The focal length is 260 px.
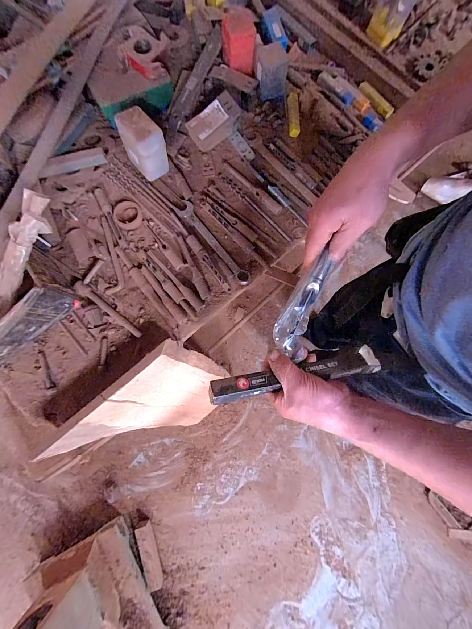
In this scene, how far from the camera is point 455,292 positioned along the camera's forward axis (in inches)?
10.74

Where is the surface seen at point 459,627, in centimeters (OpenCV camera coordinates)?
(87.6, 122.4, 103.3)

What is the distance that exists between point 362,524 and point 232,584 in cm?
58.0

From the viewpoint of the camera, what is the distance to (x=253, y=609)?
1.039 m

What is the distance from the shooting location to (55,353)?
0.483 meters

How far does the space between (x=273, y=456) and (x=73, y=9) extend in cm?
152.3

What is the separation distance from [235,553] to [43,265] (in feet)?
4.180

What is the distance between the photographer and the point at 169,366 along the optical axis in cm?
49.9

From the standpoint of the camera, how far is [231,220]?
52.7 cm

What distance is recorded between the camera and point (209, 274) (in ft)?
1.681

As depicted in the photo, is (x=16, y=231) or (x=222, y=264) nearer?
(x=16, y=231)

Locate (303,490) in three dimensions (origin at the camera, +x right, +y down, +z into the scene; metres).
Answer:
(0.288, 0.755, 1.129)

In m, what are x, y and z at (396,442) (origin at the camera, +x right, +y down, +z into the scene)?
(0.175, 0.140, 0.289)

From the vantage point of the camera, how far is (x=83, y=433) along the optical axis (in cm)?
45.7

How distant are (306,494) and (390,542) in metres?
0.370

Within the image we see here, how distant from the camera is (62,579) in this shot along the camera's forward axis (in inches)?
36.15

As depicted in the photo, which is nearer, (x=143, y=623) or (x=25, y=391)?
(x=25, y=391)

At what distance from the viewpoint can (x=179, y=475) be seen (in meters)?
1.127

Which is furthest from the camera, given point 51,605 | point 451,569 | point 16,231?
point 451,569

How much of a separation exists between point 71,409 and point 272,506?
3.342 feet

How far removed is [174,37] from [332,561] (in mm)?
1778

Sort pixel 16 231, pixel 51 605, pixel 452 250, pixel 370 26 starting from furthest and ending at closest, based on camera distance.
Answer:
pixel 51 605, pixel 370 26, pixel 16 231, pixel 452 250

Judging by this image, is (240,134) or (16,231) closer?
(16,231)
